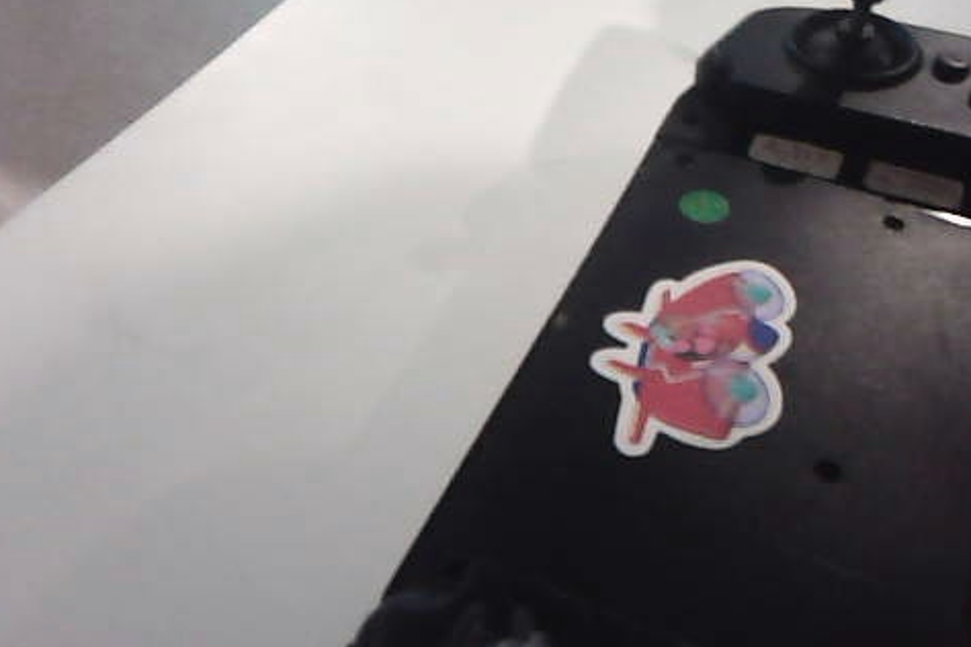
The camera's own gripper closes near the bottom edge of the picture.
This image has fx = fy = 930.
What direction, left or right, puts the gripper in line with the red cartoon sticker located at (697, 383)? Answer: right
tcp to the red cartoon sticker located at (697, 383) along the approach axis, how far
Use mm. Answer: around 67 millimeters
